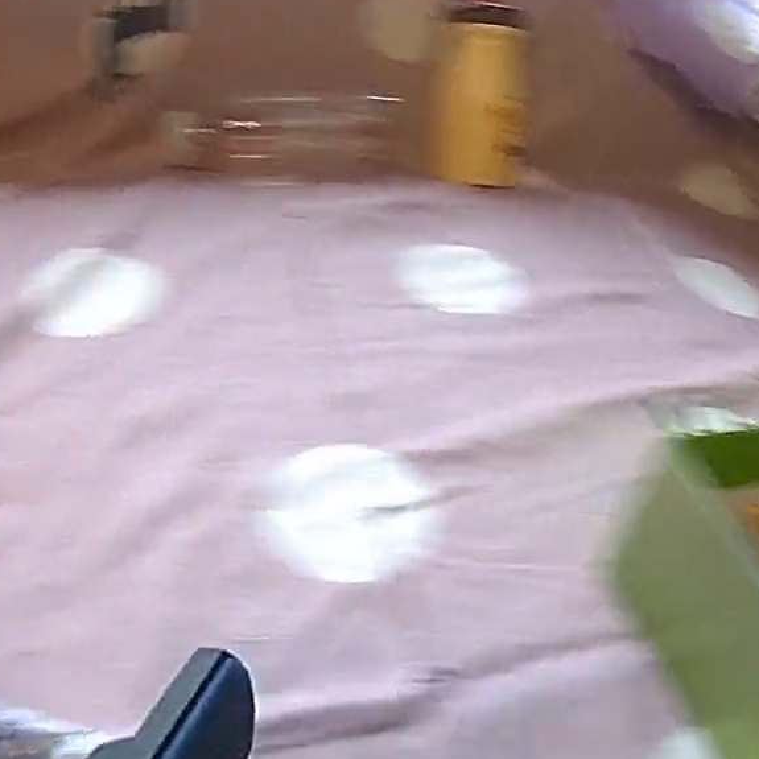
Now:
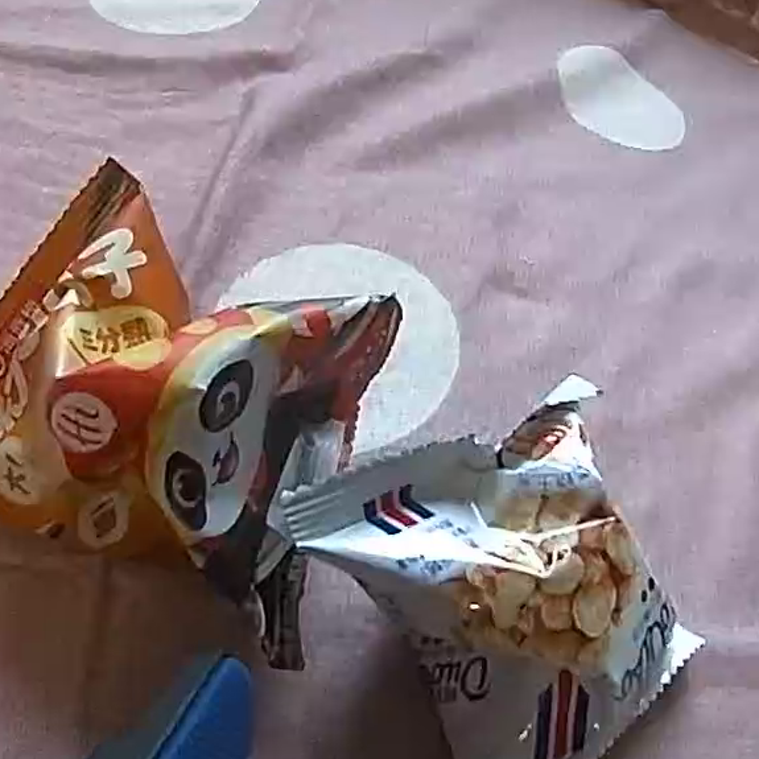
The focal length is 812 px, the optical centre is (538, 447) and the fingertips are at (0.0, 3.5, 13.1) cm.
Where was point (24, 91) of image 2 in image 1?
out of view
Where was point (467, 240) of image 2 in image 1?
out of view
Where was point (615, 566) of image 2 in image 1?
out of view
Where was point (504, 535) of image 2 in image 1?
out of view
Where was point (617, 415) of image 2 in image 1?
[46, 580]
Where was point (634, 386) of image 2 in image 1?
[68, 550]
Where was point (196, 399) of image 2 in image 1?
out of view
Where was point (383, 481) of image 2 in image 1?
out of view
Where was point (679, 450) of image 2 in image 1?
[101, 592]
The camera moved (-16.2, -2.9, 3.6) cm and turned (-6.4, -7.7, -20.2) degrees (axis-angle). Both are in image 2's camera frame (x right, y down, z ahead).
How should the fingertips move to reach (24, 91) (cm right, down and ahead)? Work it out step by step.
In image 1: out of view, so can't triangulate
Depth ≈ 19.4 cm
Right of the camera ≈ -15.8 cm
Down from the camera ≈ -10.9 cm
Offset = (right, down, depth) − fingertips = (-15.8, -10.9, 19.4) − (0.0, 3.5, 13.1) = (-15.8, -14.4, 6.3) cm
If I closed now, would that point be between the fingertips? no
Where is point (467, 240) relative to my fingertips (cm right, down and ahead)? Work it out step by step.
In image 1: out of view, so can't triangulate
Depth ≈ 24.0 cm
Right of the camera ≈ -2.2 cm
Down from the camera ≈ -6.3 cm
Offset = (right, down, depth) − fingertips = (-2.2, -6.3, 24.0) − (0.0, 3.5, 13.1) = (-2.2, -9.8, 10.9) cm
If I closed now, would that point be between the fingertips? no
